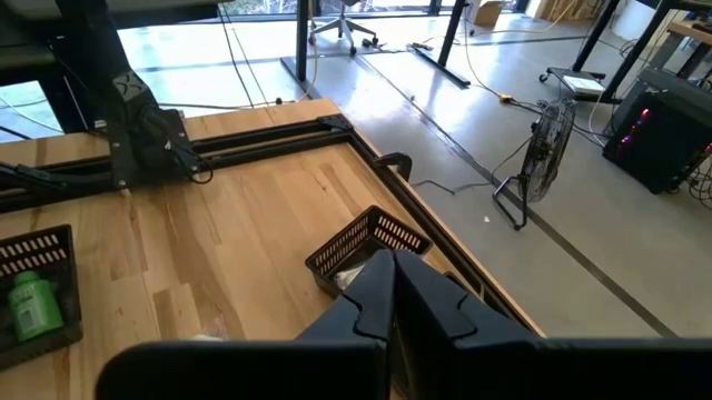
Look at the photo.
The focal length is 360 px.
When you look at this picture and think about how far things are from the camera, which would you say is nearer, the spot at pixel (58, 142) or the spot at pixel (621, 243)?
The spot at pixel (58, 142), it seems.

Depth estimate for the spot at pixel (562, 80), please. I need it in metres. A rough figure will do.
About 3.2 metres.

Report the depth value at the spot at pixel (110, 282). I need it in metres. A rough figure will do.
The camera is 0.5 metres from the spot at pixel (110, 282).

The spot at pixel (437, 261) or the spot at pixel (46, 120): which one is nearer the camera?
The spot at pixel (437, 261) is closer to the camera.

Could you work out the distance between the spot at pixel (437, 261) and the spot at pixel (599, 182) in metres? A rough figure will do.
2.3 metres

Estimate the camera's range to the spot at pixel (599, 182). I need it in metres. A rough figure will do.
2.3 metres.

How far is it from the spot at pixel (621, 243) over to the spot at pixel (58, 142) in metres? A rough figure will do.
Looks like 2.3 metres.

